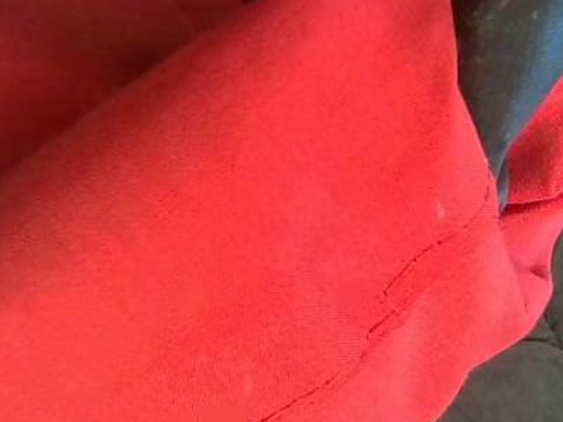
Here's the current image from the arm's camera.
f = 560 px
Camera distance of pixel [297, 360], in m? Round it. 0.07 m.
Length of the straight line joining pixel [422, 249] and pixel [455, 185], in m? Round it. They're about 0.01 m apart.
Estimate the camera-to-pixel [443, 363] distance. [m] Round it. 0.08 m.
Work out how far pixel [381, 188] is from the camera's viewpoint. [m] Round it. 0.06 m, roughly.
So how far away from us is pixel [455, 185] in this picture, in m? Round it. Depth: 0.06 m.
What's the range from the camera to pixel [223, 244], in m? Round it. Estimated at 0.06 m.
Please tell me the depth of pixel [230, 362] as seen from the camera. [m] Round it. About 0.07 m from the camera.
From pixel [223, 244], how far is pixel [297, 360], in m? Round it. They're about 0.02 m apart.
